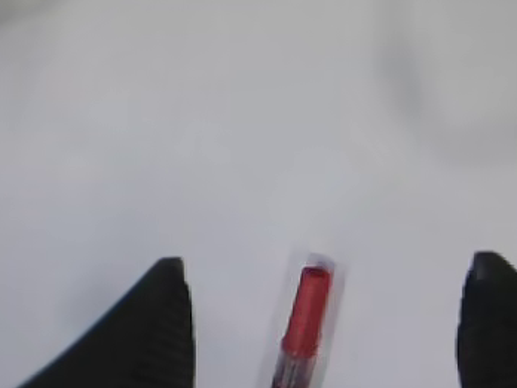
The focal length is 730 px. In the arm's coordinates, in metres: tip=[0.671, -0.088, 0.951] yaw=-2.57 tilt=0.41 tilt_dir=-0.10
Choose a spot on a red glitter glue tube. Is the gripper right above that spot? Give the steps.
Red glitter glue tube: at (300, 342)
Going straight down, the gripper lands at: (449, 123)
Error right in the image ≈ -0.052 m
Error up in the image ≈ -0.085 m
Image right, in the arm's axes = (cos(yaw), sin(yaw)) = (cos(-2.57), sin(-2.57)) = (-0.841, -0.541)
Image up, in the arm's axes = (-sin(yaw), cos(yaw)) = (0.541, -0.841)
Move = error right * image right + error up * image up = -0.052 * (-0.841, -0.541) + (-0.085) * (0.541, -0.841) = (-0.002, 0.100) m
Goal = tip + move = (0.671, -0.088) + (-0.002, 0.100) = (0.669, 0.012) m
Distance to move = sqrt((-0.002)^2 + 0.100^2) = 0.100 m
Lined up (within 0.02 m)? 0.100 >= 0.02, so no
